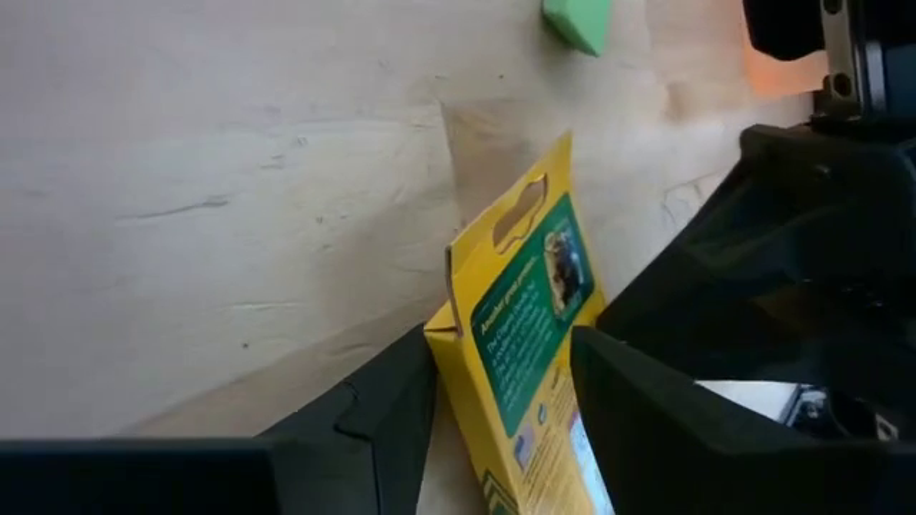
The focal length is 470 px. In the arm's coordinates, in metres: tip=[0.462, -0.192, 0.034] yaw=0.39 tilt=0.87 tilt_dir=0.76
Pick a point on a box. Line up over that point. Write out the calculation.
Box: pixel (525, 293)
Spot straight below the gripper: (504, 342)
Offset right in the image ≈ 0.013 m
Offset up in the image ≈ 0.010 m
Image right, in the arm's axes = (cos(yaw), sin(yaw)) = (cos(0.39), sin(0.39)) = (0.925, 0.380)
Image up, in the arm's axes = (-sin(yaw), cos(yaw)) = (-0.380, 0.925)
Move = offset right × image right + offset up × image up = 0.013 × (0.925, 0.380) + 0.010 × (-0.380, 0.925) = (0.008, 0.014) m
New position = tip + move = (0.462, -0.192) + (0.008, 0.014) = (0.470, -0.178) m
Distance to move = √(0.008² + 0.014²) = 0.016 m
Lined up before the move (within 0.02 m)? 0.016 < 0.02, so yes
